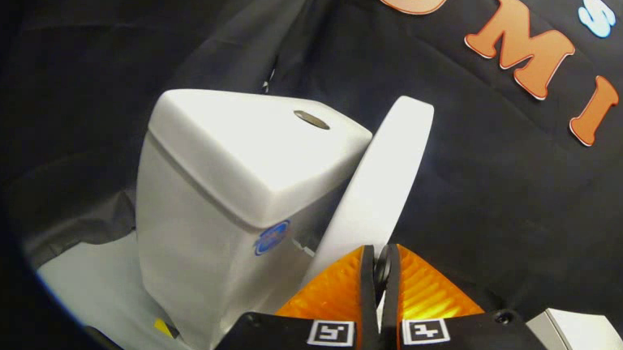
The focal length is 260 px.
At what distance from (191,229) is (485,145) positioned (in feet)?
3.573

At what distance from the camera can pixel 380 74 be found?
40.78 inches

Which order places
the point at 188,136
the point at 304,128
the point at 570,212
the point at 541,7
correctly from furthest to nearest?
the point at 570,212
the point at 541,7
the point at 304,128
the point at 188,136

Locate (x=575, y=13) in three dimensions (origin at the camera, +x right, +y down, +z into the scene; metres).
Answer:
(1.115, -0.797, 0.444)

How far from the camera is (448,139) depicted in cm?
97.1

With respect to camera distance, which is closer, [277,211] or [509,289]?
[277,211]

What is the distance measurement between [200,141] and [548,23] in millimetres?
1316

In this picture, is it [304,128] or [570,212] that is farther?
[570,212]

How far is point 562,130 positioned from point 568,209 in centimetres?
44.9

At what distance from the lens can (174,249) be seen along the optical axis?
216mm

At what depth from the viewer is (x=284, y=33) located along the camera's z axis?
1.132 m

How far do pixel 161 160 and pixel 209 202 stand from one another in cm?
5.9

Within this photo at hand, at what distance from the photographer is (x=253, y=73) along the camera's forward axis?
46.71 inches

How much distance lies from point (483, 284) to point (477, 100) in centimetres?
110.6

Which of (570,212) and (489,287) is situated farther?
(489,287)

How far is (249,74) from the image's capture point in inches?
46.25

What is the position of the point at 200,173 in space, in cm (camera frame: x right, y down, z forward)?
(-7.7, 0.2, 16.9)

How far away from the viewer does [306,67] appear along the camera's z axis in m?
1.222

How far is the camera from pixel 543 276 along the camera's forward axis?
876mm

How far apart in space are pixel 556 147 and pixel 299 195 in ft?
3.801

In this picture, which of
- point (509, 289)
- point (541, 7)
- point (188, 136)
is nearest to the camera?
point (188, 136)

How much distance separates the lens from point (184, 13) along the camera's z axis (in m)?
0.751

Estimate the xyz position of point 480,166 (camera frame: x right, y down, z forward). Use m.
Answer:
(0.702, -0.021, 0.934)
